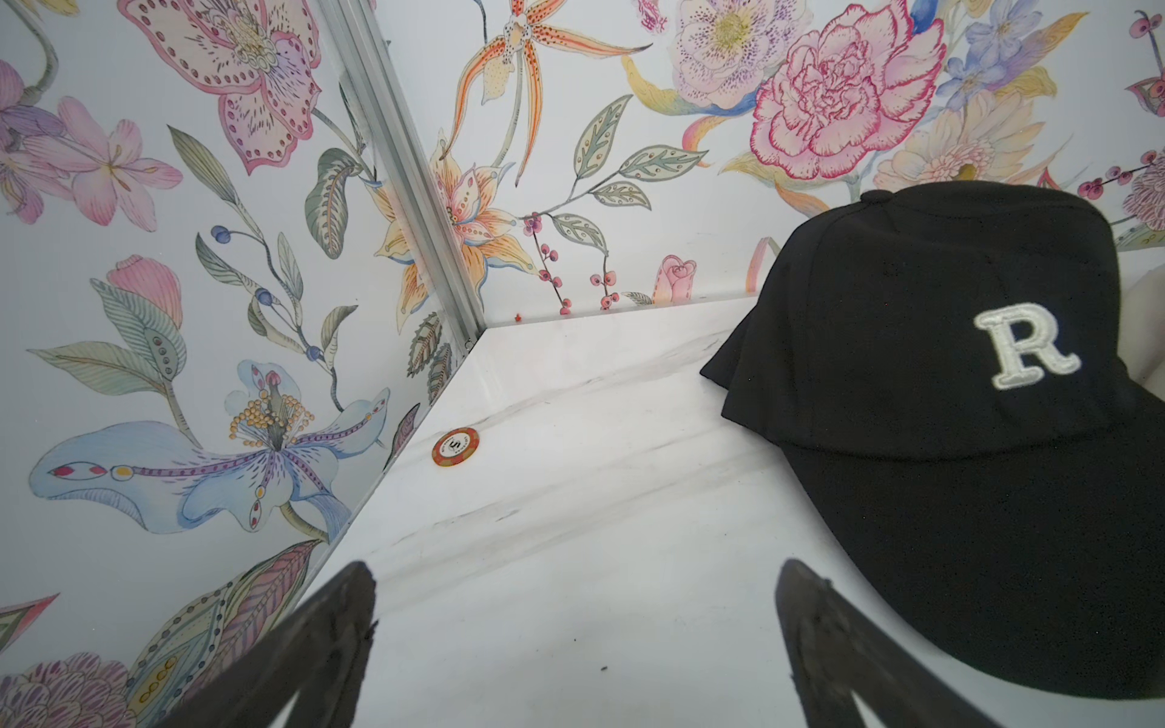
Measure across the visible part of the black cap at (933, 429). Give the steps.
Actual span ≈ 22.1 cm
Opposite edges: (933, 184), (933, 642)
Span in pixels = 642 − 184 = 458 px
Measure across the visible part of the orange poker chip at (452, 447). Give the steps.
Actual span ≈ 4.0 cm
Opposite edges: (432, 458), (478, 435)
Span in pixels = √((478 − 432)² + (458 − 435)²) = 51 px
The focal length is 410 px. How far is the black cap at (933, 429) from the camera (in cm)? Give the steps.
Depth = focal length × actual span / span in pixels = 410 × 22.1 / 458 = 19.8 cm
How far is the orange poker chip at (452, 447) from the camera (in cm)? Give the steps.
Depth = focal length × actual span / span in pixels = 410 × 4.0 / 51 = 32.2 cm
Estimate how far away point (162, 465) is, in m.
0.253
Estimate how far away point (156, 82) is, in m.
0.261
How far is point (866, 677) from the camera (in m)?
0.067
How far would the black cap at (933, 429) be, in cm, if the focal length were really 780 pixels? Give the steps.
Depth = focal length × actual span / span in pixels = 780 × 22.1 / 458 = 37.6 cm
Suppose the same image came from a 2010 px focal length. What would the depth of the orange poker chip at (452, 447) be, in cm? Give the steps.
Depth = focal length × actual span / span in pixels = 2010 × 4.0 / 51 = 157.6 cm
